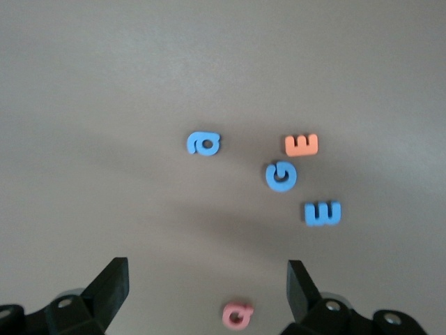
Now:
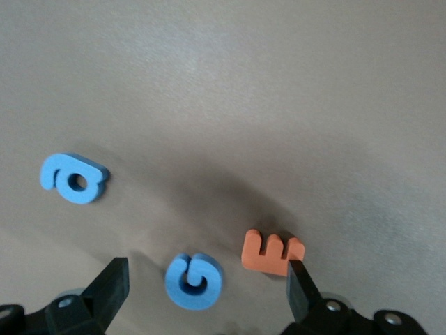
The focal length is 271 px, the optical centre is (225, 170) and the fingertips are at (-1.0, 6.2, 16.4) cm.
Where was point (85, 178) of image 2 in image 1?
[211, 141]
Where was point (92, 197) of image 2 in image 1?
[216, 150]
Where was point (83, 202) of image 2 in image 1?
[212, 154]
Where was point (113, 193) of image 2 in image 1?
[225, 145]
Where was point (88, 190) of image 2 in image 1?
[213, 147]
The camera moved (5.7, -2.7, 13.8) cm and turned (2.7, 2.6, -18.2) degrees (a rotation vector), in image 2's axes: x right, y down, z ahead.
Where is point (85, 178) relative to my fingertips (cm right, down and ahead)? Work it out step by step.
Same point in image 1: (211, 141)
Lens distortion: small
Without the rotation = (211, 141) rotated by (-2.7, -2.6, 18.2) degrees = (207, 149)
Disparity in x = 207 − 85 = 122 px
Pixels from centre = 207 − 225 = -18 px
Depth = (focal length × move right − pixels from centre × move ahead) ÷ disparity = (271 × 5.7 − (-18) × 13.8) ÷ 122 = (1544.7 − (-248.4)) ÷ 122 = 1793.1 ÷ 122 = 14.7 cm
Right of the camera = (x − centre x) × depth ÷ focal length = (85 − 225) × 14.7 ÷ 271 = -7.6 cm
Down from the camera = (y − centre y) × depth ÷ focal length = (178 − 170) × 14.7 ÷ 271 = 0.4 cm
From the fingertips = (right, down, depth) − fingertips = (-7.6, 0.4, 14.7) − (-1.0, 6.2, 16.4) = (-6.6, -5.8, -1.7) cm
Between the fingers? no
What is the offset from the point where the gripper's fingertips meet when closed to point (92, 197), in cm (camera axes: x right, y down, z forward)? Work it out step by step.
Same point in image 1: (216, 150)
Lens distortion: small
Without the rotation = (216, 150) rotated by (-2.7, -2.6, 18.2) degrees = (209, 159)
Disparity in x = 209 − 92 = 117 px
Pixels from centre = 209 − 225 = -16 px
Depth = (focal length × move right − pixels from centre × move ahead) ÷ disparity = (271 × 5.7 − (-16) × 13.8) ÷ 117 = (1544.7 − (-220.8)) ÷ 117 = 1765.5 ÷ 117 = 15.1 cm
Right of the camera = (x − centre x) × depth ÷ focal length = (92 − 225) × 15.1 ÷ 271 = -7.4 cm
Down from the camera = (y − centre y) × depth ÷ focal length = (197 − 170) × 15.1 ÷ 271 = 1.5 cm
From the fingertips = (right, down, depth) − fingertips = (-7.4, 1.5, 15.1) − (-1.0, 6.2, 16.4) = (-6.4, -4.7, -1.3) cm
Between the fingers? no
